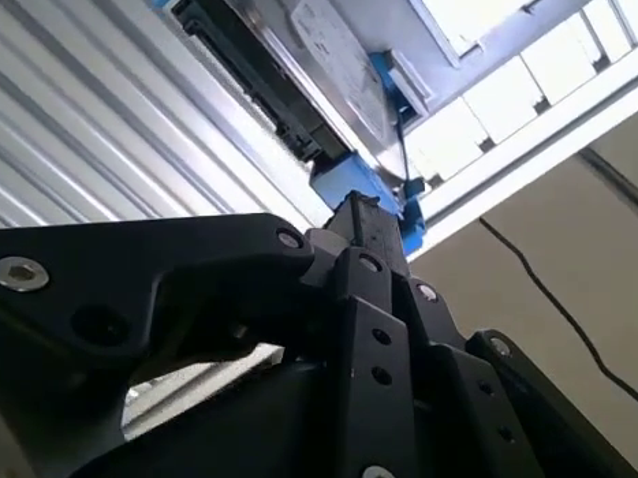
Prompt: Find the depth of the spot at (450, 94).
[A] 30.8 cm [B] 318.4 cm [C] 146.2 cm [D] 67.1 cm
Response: [A]

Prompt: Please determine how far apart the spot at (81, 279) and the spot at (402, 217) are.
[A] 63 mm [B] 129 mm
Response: [B]

